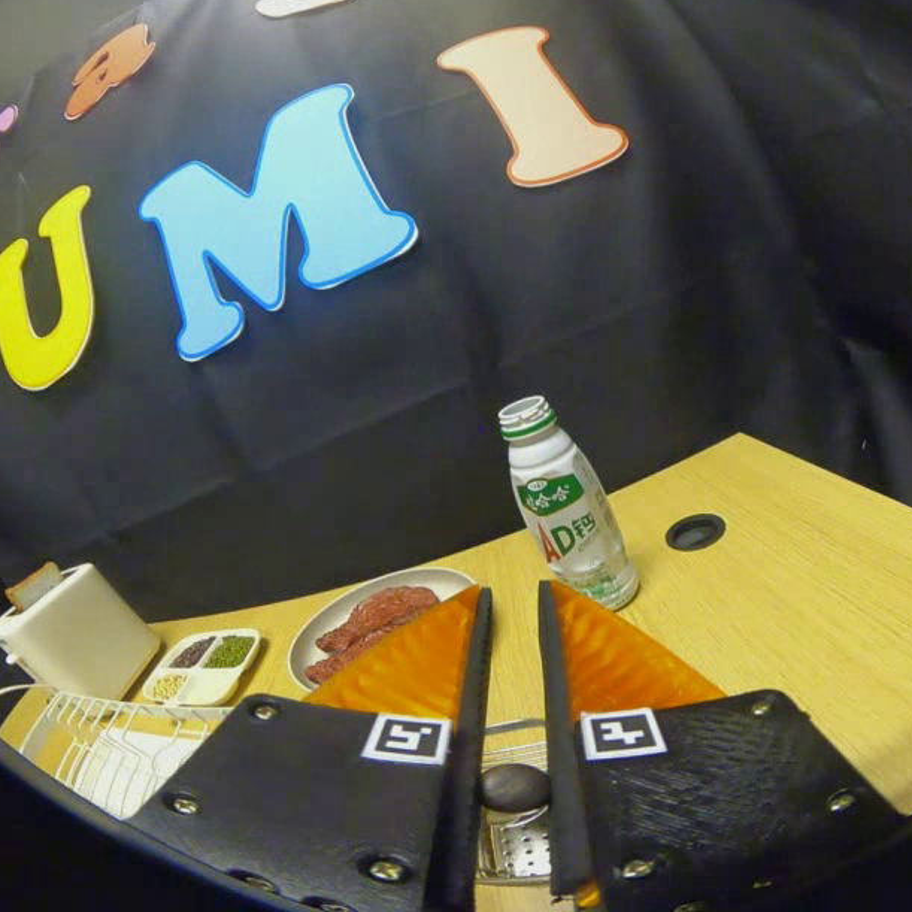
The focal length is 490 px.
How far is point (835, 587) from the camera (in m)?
0.266
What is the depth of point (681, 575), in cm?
36.7
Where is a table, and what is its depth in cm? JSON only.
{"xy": [860, 629], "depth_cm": 21.5}
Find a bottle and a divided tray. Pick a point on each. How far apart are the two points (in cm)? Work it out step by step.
Bottle: pixel (569, 505), depth ≈ 33.1 cm
Divided tray: pixel (205, 666), depth ≈ 37.9 cm
Gap in the image plane ≈ 46.6 cm
Depth gap = 37.9 − 33.1 = 4.8 cm
Straight-line distance = √(gap in the image plane² + depth gap²) = √(46.6² + 4.8²) = 46.8 cm
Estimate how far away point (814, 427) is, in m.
0.634
